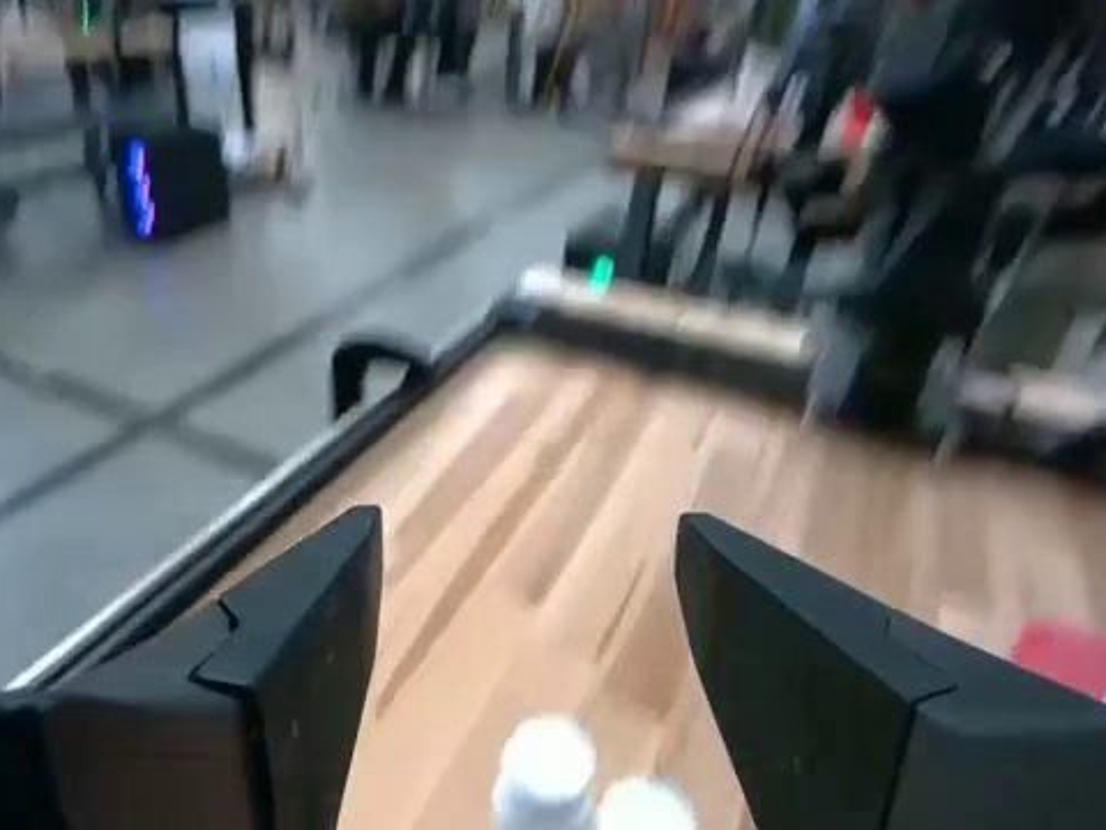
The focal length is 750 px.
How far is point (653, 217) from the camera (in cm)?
177.1
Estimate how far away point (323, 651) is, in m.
0.08
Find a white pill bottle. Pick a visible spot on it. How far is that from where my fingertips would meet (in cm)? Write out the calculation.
Where the fingertips would meet: at (541, 551), depth ≈ 11.0 cm
White pill bottle: at (547, 761), depth ≈ 29.5 cm
Forward = object depth - fingertip depth = 29.5 - 11.0 = 18.5 cm
Right of the fingertips ≈ 2.0 cm
Down from the fingertips ≈ 11.6 cm
Straight-line distance = √(forward² + right² + down²) = √(18.5² + 2.0² + 11.6²) = 21.9 cm
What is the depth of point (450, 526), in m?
0.52
